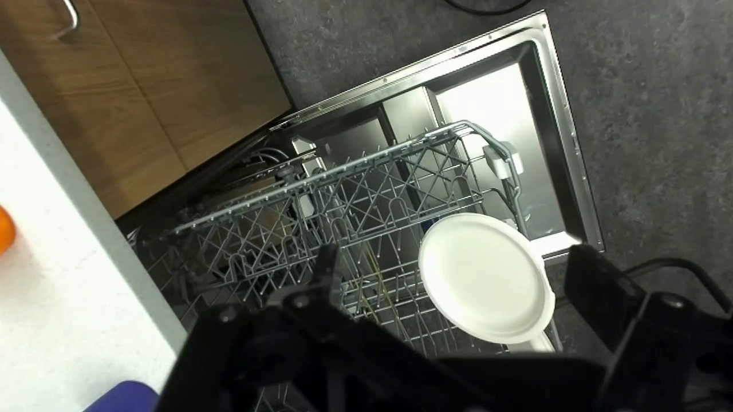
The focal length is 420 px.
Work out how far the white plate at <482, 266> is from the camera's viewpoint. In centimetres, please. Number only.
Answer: 53.7
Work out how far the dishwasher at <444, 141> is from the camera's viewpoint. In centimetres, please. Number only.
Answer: 50.0
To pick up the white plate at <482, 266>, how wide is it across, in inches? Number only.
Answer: 7.0
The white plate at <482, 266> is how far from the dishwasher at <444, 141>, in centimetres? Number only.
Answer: 16.9
